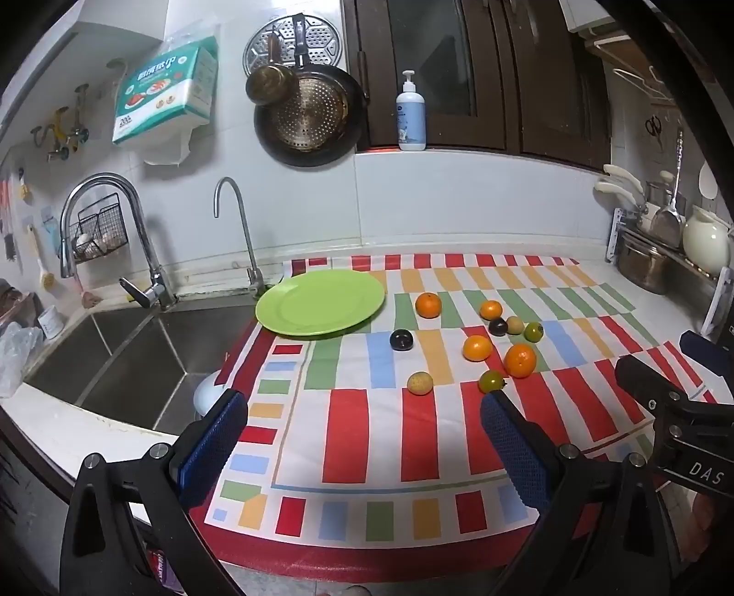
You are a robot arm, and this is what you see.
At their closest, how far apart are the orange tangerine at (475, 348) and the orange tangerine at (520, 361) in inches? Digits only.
1.0
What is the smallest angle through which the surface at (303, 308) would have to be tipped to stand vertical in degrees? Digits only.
88
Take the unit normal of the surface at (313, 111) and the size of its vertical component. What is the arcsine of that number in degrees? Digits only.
2
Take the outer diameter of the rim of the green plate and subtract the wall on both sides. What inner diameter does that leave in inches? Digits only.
7.5
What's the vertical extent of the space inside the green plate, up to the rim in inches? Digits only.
0.6
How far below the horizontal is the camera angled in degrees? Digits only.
29
